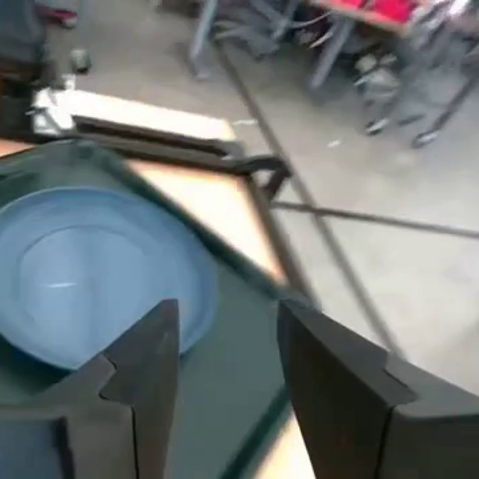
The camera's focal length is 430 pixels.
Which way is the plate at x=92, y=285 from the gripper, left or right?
left
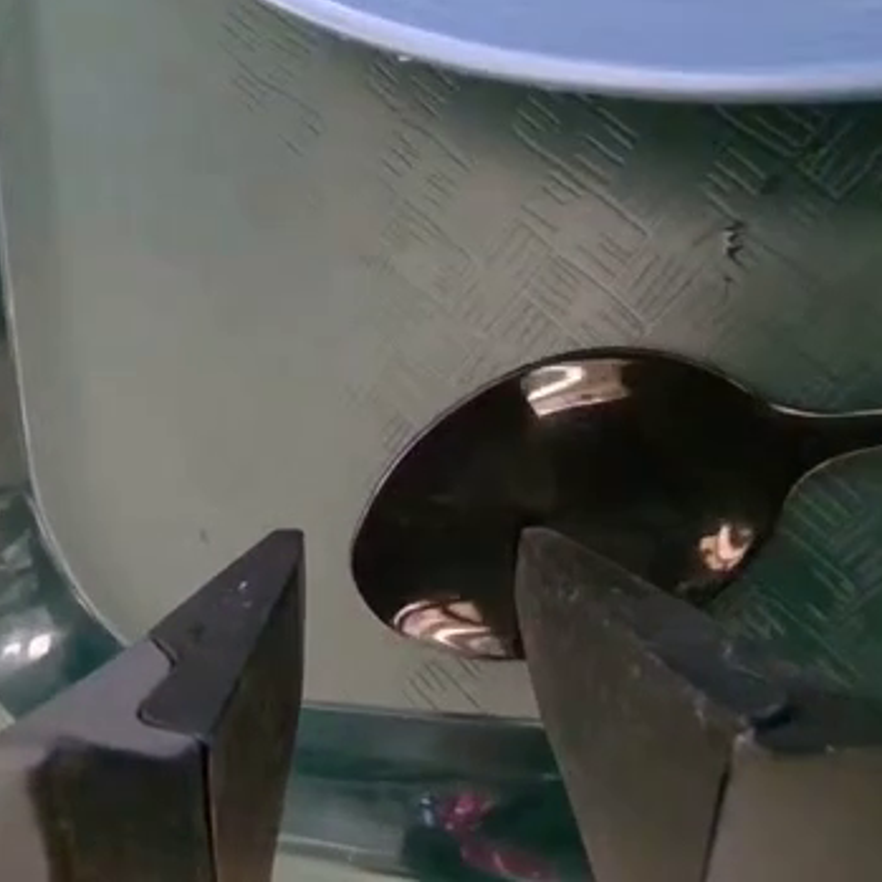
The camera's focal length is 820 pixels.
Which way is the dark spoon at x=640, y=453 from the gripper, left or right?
right
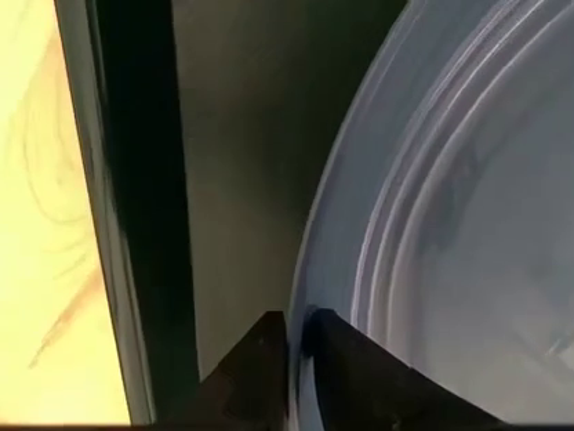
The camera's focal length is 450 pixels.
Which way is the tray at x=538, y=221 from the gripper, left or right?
right
